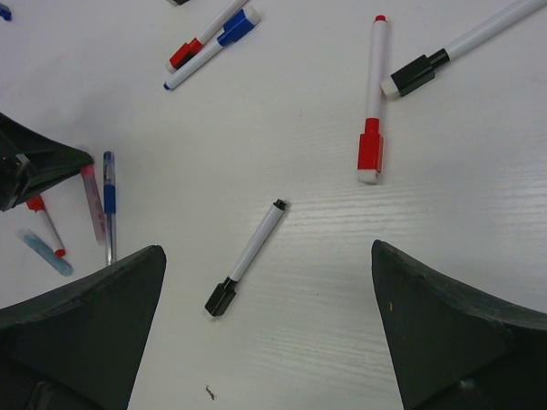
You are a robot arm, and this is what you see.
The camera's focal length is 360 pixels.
<question>How far off is pixel x=36, y=6 from whoever took this picture? (Unit: meters)</question>
<answer>About 0.506 metres.</answer>
<question>How far off is pixel x=100, y=170 from whoever took this picture? (Unit: meters)</question>
<answer>About 0.387 metres.</answer>
<question>How far off is pixel x=349, y=74 from whoever took this picture? (Unit: meters)</question>
<answer>About 0.248 metres.</answer>
